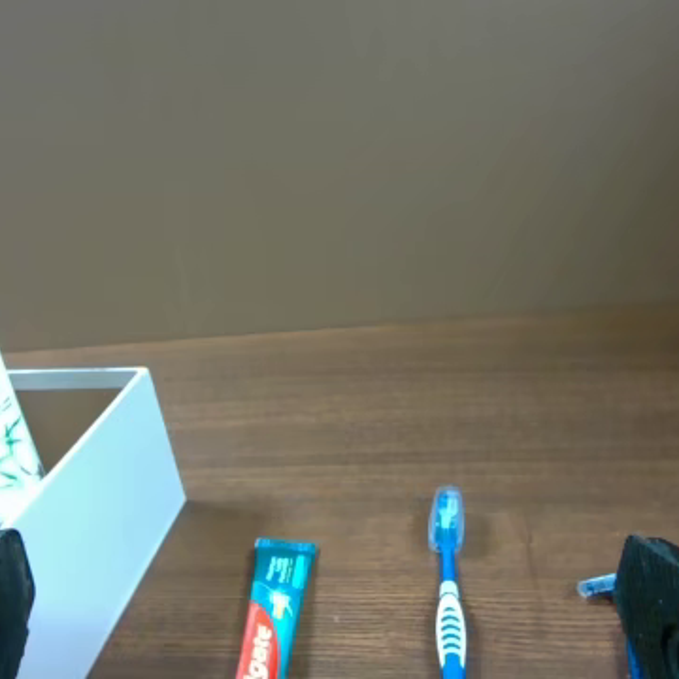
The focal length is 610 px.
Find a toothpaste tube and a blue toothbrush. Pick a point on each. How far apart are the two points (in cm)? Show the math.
Toothpaste tube: pixel (283, 557), depth ≈ 33.6 cm
Blue toothbrush: pixel (447, 500), depth ≈ 34.4 cm
Difference across the image ≈ 9.6 cm
Depth difference = 34.4 - 33.6 = 0.8 cm
Distance = √(difference across the image² + depth difference²) = √(9.6² + 0.8²) = 9.6 cm
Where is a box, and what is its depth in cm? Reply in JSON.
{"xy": [100, 515], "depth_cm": 30.9}
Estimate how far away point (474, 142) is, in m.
0.540
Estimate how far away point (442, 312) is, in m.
0.618
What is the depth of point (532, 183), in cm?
55.3
